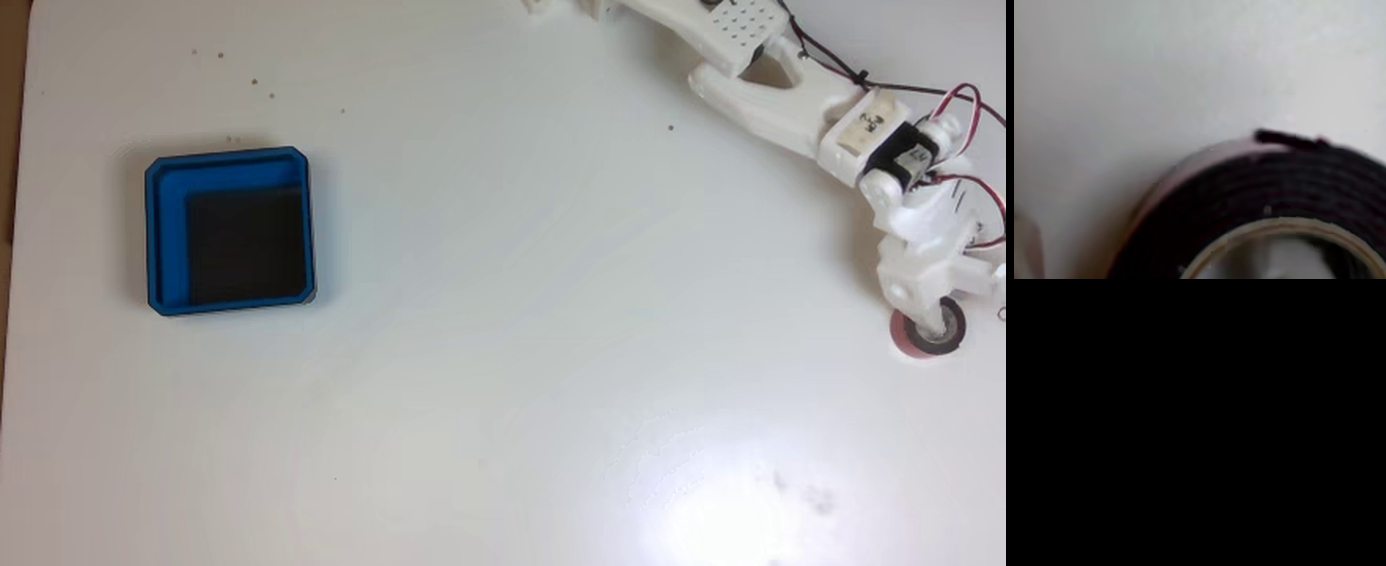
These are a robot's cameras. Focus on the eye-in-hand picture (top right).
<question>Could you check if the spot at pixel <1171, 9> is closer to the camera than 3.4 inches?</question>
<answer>No.</answer>
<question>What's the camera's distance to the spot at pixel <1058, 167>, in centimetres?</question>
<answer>~12.8 centimetres.</answer>
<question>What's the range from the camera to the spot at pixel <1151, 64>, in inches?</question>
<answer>~5.0 inches.</answer>
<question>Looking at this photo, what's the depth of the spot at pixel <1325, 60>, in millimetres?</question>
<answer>~129 millimetres.</answer>
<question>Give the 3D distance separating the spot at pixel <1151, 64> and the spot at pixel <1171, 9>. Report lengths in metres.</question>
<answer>~0.019 metres.</answer>
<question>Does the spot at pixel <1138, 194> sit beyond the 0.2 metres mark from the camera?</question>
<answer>No.</answer>
